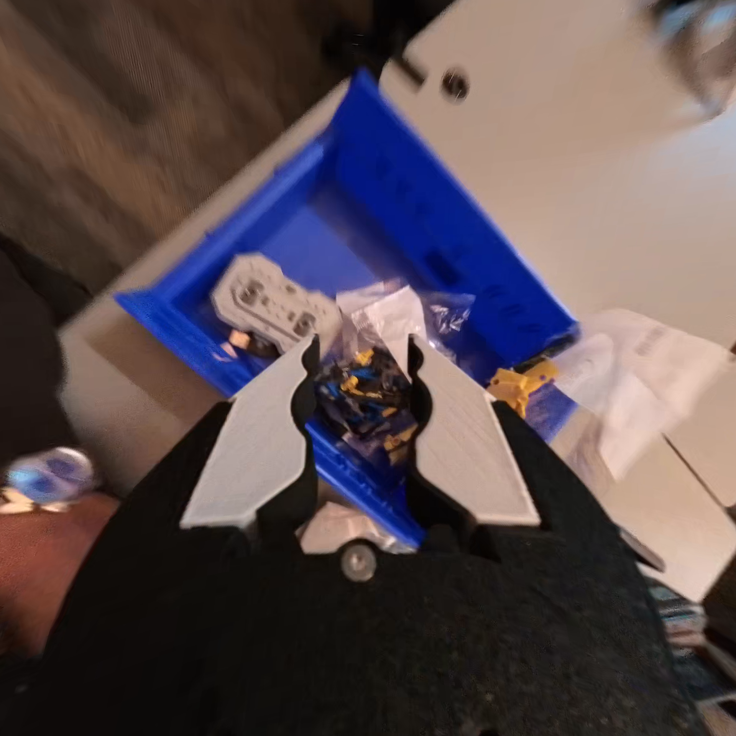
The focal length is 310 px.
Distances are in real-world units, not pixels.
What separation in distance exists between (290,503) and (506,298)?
256mm

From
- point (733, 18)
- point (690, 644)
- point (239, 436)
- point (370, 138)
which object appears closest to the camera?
point (239, 436)

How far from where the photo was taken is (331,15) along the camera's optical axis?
3.191 ft

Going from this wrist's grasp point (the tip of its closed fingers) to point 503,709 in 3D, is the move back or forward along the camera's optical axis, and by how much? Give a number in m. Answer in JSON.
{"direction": "back", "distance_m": 0.114}

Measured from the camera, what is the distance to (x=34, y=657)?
17.0 cm

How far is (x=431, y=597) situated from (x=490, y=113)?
1.533 ft

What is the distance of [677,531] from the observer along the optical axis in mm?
404

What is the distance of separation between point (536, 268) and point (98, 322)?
44.9 centimetres

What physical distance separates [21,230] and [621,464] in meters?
1.306

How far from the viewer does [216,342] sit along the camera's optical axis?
0.806 ft

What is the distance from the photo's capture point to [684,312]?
41.8 cm

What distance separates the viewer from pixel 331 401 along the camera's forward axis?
0.934 feet

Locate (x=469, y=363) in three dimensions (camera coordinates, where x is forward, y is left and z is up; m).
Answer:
(0.330, -0.108, 0.005)

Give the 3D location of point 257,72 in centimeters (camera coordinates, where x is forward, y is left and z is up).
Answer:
(93.1, 33.4, 89.2)

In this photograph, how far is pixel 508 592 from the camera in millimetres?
49

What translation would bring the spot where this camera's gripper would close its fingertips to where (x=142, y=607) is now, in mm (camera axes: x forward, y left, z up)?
(-103, 37, -53)

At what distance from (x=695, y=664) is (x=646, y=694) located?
0.517m

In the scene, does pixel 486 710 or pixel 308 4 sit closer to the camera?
pixel 486 710

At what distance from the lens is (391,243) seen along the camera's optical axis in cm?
31.0

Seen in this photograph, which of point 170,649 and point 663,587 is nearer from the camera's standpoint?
point 170,649

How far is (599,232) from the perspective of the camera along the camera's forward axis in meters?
0.385

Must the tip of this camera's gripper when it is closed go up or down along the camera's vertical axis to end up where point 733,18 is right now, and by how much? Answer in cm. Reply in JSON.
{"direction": "up", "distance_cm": 43.9}

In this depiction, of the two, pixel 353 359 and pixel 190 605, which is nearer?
pixel 190 605

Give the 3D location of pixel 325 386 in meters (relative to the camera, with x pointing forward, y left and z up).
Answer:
(0.276, 0.038, -0.017)

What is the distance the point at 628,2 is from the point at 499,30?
0.638 feet

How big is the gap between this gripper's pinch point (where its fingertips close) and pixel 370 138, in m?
0.179

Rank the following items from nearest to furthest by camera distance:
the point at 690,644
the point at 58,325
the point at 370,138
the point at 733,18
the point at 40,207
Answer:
the point at 370,138 < the point at 58,325 < the point at 690,644 < the point at 733,18 < the point at 40,207
